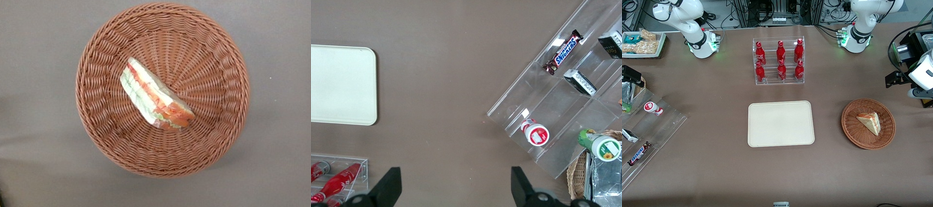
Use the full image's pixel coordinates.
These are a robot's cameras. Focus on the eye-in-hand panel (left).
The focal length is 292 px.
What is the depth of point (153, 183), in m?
0.595
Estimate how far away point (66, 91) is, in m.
0.544
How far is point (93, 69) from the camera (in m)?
0.495
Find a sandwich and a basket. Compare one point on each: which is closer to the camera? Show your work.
Sandwich: pixel (155, 95), depth ~ 43.3 cm
Basket: pixel (105, 137), depth ~ 52.5 cm
Depths: 43.3 < 52.5
Closer to the camera: sandwich
